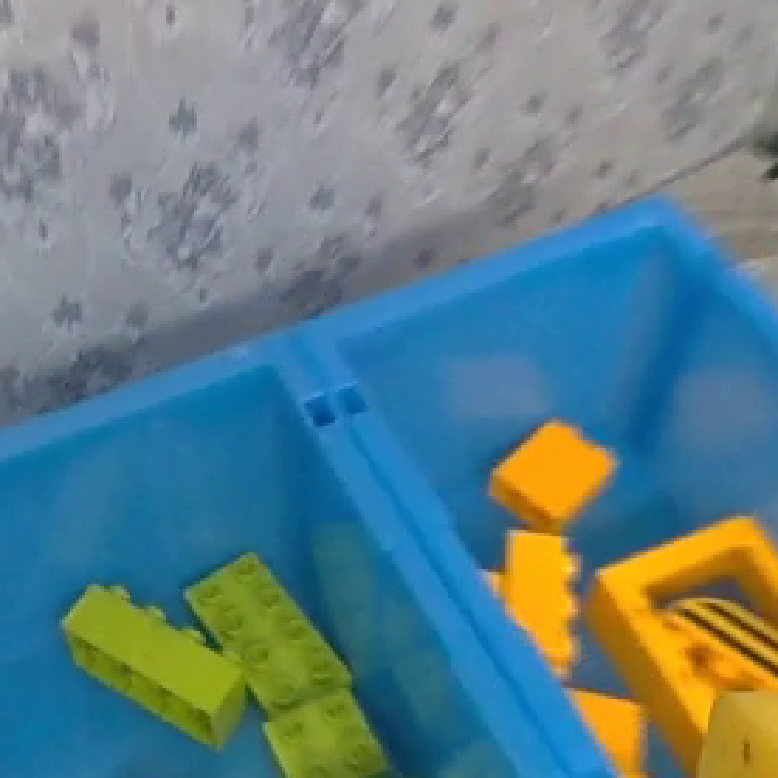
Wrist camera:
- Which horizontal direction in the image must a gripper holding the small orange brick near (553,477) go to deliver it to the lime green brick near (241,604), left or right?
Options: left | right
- left
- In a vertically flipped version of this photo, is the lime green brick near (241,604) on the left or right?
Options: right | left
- left
